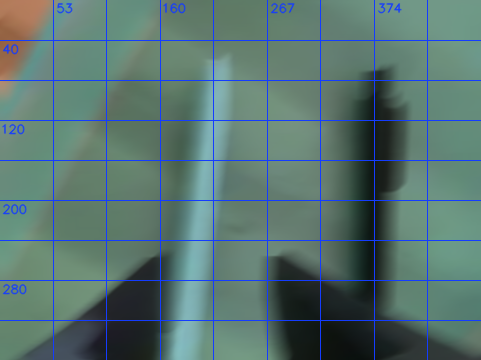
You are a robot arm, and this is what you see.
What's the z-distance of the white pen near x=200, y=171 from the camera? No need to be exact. 15 cm, roughly.
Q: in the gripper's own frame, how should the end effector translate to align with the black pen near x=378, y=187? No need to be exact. Roughly 6 cm right and 1 cm up.
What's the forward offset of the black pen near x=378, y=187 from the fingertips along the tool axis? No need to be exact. Around 5 cm forward.
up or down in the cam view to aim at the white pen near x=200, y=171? Move up in the image.
